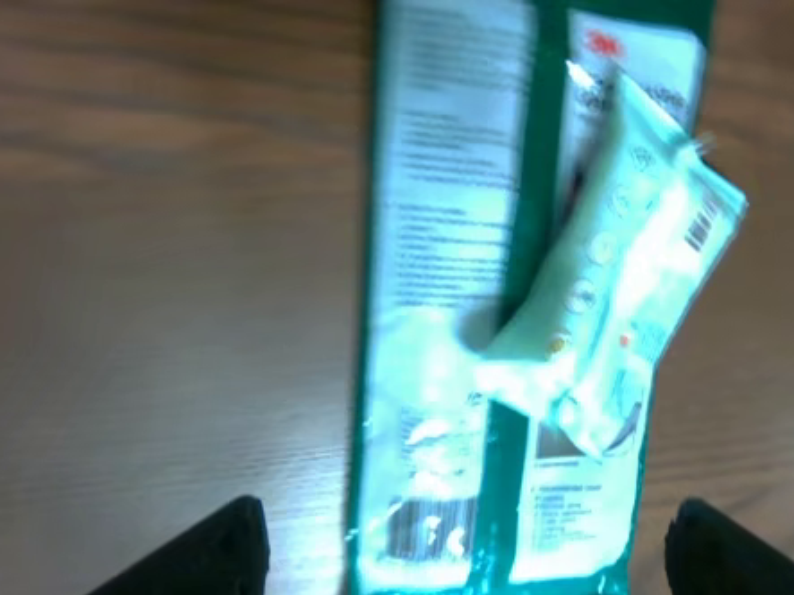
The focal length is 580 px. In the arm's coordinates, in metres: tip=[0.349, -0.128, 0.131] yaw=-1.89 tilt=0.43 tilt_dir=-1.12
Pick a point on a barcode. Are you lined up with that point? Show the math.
Barcode: at (432, 522)
Where the gripper would land: (345, 351)
Error right in the picture ≈ 0.033 m
Error up in the picture ≈ -0.072 m
Picture right, in the arm's axes = (cos(yaw), sin(yaw)) = (cos(-1.89), sin(-1.89)) = (-0.314, -0.949)
Picture up, in the arm's axes = (-sin(yaw), cos(yaw)) = (0.949, -0.314)
Move = error right * picture right + error up * picture up = 0.033 * (-0.314, -0.949) + (-0.072) * (0.949, -0.314) = (-0.079, -0.009) m
New position = tip + move = (0.349, -0.128) + (-0.079, -0.009) = (0.270, -0.137) m
Distance to move = sqrt((-0.079)^2 + (-0.009)^2) = 0.080 m
Lined up (within 0.02 m)? 0.080 >= 0.02, so no
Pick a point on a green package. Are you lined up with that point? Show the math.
Green package: at (488, 502)
Where the gripper would land: (345, 351)
Error right in the picture ≈ 0.058 m
Error up in the picture ≈ -0.066 m
Picture right, in the arm's axes = (cos(yaw), sin(yaw)) = (cos(-1.89), sin(-1.89)) = (-0.314, -0.949)
Picture up, in the arm's axes = (-sin(yaw), cos(yaw)) = (0.949, -0.314)
Move = error right * picture right + error up * picture up = 0.058 * (-0.314, -0.949) + (-0.066) * (0.949, -0.314) = (-0.081, -0.034) m
New position = tip + move = (0.349, -0.128) + (-0.081, -0.034) = (0.268, -0.162) m
Distance to move = sqrt((-0.081)^2 + (-0.034)^2) = 0.088 m
Lined up (within 0.02 m)? 0.088 >= 0.02, so no
